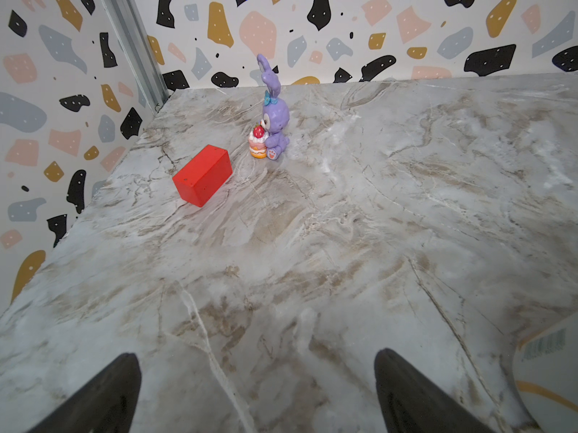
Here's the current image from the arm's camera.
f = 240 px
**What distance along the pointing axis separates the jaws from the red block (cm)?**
17 cm

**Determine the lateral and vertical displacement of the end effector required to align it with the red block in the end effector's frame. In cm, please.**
5 cm left and 2 cm up

